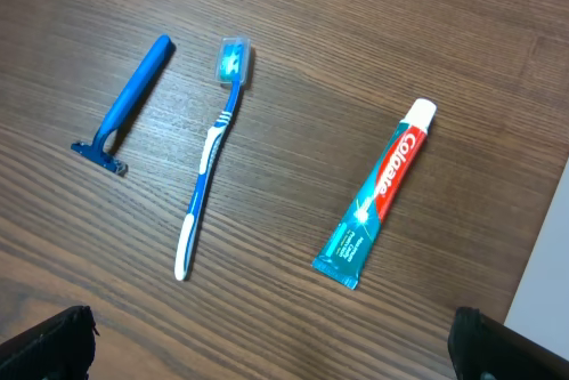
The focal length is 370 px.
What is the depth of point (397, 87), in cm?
28.4
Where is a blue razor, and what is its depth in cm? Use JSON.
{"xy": [128, 99], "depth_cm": 27.6}
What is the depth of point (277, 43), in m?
0.292
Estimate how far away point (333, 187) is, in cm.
27.9
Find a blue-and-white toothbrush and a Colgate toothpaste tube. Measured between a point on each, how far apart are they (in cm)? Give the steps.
Blue-and-white toothbrush: at (210, 159), depth ≈ 27.8 cm
Colgate toothpaste tube: at (379, 193), depth ≈ 25.9 cm
Gap in the image plane ≈ 12.4 cm
Depth gap = 27.8 - 25.9 = 1.9 cm
Total distance = √(gap in the image plane² + depth gap²) = √(12.4² + 1.9²) = 12.5 cm
